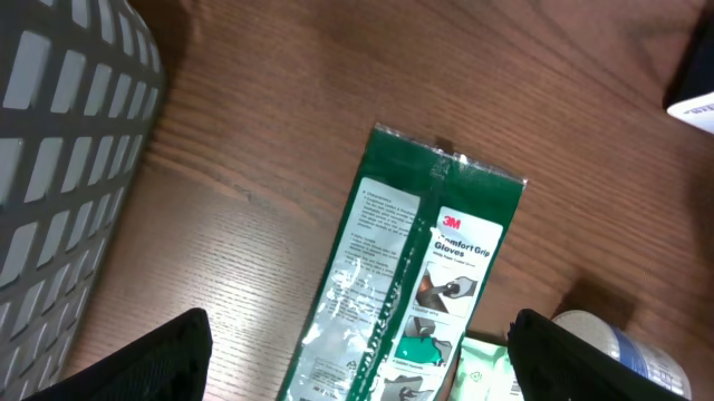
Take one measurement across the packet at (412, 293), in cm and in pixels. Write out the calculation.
True span ≈ 13.5 cm
Opposite edges: (328, 261), (471, 315)
Span in pixels = √((471 − 328)² + (315 − 261)²) = 153 px
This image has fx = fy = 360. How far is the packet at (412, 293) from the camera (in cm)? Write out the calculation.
Depth = focal length × true span / span in pixels = 360 × 13.5 / 153 = 31.8 cm
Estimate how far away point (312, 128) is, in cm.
28.9
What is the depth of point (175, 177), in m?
0.281
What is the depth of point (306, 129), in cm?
28.8
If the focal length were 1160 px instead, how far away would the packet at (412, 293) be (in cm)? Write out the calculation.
Depth = focal length × true span / span in pixels = 1160 × 13.5 / 153 = 102.4 cm
